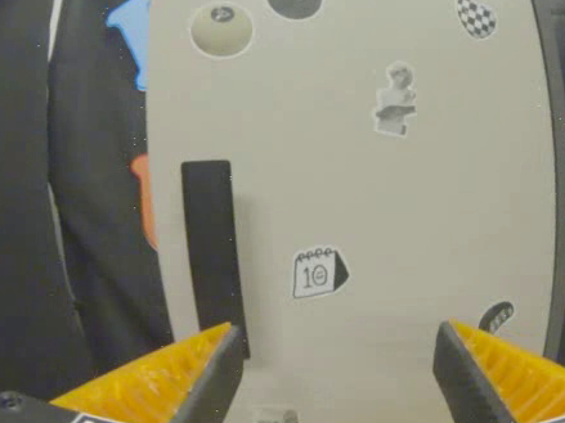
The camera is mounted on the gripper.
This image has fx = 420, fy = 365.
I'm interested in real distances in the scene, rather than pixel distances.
Pixel (x=510, y=372) and pixel (x=53, y=297): distance? Answer: about 1153 mm
Pixel (x=541, y=390) and pixel (x=95, y=176): distance? Answer: about 1087 mm
Pixel (x=514, y=413) and pixel (x=140, y=346): distance? Answer: about 1111 mm
Looking at this photo, is pixel (x=10, y=233) farther from the camera than pixel (x=541, y=390)? Yes or no? Answer: yes
Which is further off, pixel (x=95, y=176) or pixel (x=514, y=413)? Answer: pixel (x=95, y=176)
does pixel (x=140, y=346) exceed 700 mm in distance from the camera
Yes or no? Answer: yes
